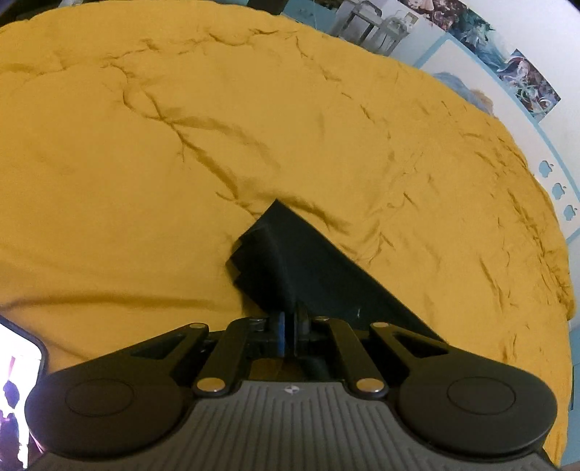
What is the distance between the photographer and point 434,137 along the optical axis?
62.6 centimetres

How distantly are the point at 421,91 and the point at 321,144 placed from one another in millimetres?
729

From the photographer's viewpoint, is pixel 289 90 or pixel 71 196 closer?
pixel 71 196

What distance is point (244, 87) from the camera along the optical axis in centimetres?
28.0

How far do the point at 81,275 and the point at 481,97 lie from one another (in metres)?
1.91

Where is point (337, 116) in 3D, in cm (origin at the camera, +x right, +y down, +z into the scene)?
(7.0, -18.5, 36.4)

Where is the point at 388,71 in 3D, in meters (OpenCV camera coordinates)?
(0.289, -0.497, 0.634)

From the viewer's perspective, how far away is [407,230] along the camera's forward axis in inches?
12.63

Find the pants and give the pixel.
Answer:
[290,261]

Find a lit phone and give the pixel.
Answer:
(18, 391)

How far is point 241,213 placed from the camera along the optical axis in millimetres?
196

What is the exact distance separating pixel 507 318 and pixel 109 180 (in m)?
0.60

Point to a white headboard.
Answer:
(525, 137)

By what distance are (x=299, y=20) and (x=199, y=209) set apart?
1.97 m

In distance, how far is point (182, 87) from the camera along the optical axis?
226 millimetres

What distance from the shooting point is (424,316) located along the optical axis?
0.26 meters

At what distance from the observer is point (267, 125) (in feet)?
0.88

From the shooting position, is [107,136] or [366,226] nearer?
[107,136]

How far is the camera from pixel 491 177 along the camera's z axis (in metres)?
0.83

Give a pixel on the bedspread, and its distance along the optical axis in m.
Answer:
(144, 163), 0.168 m
